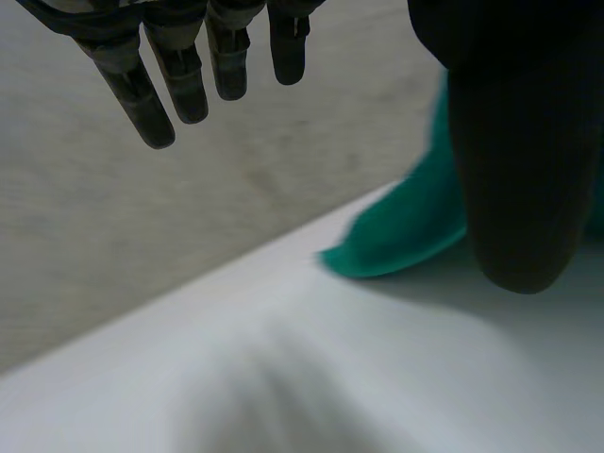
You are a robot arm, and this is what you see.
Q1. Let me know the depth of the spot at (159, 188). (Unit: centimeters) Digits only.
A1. 55.4

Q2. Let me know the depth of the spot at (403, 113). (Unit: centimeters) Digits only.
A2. 73.5

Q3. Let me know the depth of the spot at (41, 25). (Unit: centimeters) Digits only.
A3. 47.4

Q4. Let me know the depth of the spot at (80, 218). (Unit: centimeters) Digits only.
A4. 51.3

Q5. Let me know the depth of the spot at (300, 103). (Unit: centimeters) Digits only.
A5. 63.8

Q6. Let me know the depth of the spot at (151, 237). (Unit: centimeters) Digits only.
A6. 55.5

